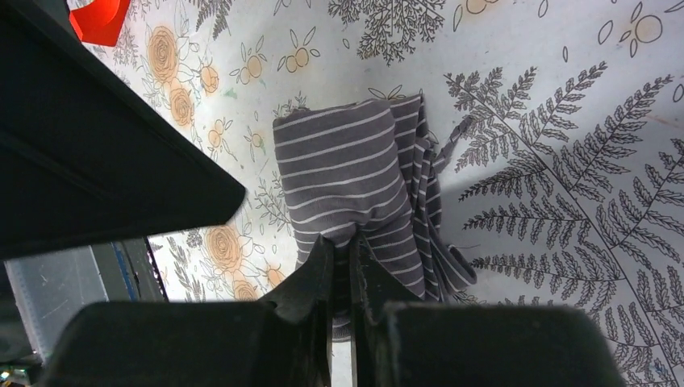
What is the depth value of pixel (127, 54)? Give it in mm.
281 millimetres

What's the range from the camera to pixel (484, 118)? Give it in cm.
14.0 centimetres

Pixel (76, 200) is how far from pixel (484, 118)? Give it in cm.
13.7 centimetres

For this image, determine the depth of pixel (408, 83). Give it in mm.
156 millimetres

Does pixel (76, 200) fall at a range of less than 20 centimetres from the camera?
yes

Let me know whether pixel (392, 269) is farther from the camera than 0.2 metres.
no

